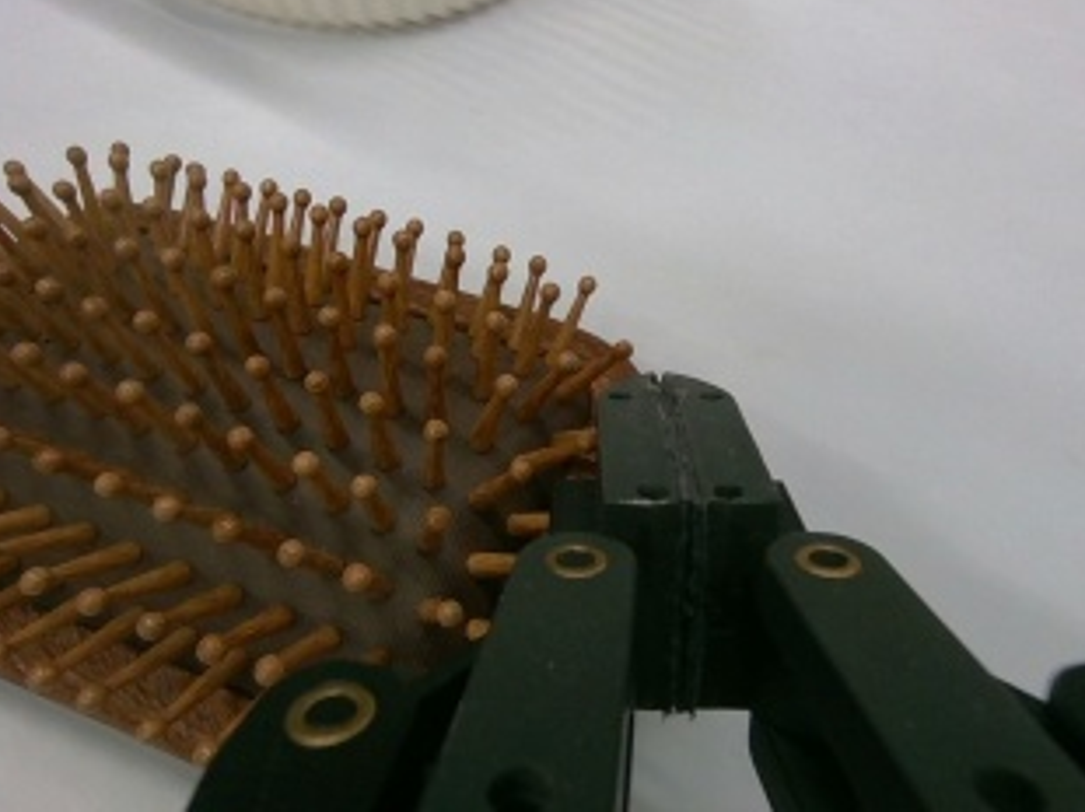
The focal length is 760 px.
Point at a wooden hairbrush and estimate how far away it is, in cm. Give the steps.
Pixel: (222, 435)
Endpoints: (131, 728), (279, 188)
Apparent size = √((279 − 131)² + (728 − 188)²) = 560 px
Real size ≈ 8.0 cm
Depth = focal length × real size / apparent size = 760 × 8.0 / 560 = 10.9 cm
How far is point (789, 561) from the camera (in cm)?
6.9
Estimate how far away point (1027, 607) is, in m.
0.12
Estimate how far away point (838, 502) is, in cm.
13.5
